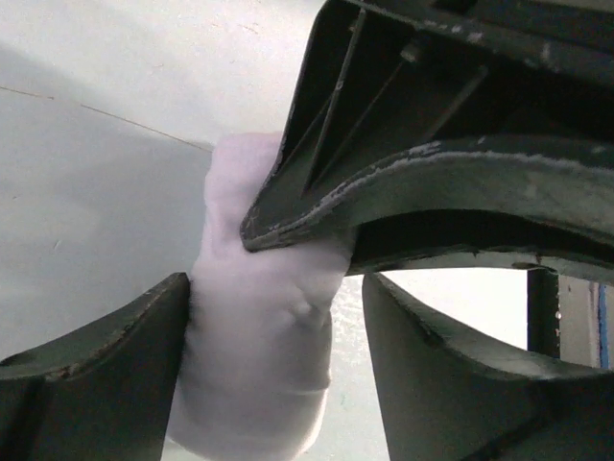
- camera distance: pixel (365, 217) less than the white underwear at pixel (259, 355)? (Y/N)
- Y
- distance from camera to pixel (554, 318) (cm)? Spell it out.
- Thirty centimetres
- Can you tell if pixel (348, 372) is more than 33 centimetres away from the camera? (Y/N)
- N
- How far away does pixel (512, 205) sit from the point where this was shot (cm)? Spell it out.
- Seven centimetres
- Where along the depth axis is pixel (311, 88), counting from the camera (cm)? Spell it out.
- Twelve centimetres
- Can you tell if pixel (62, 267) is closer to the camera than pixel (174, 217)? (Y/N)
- Y
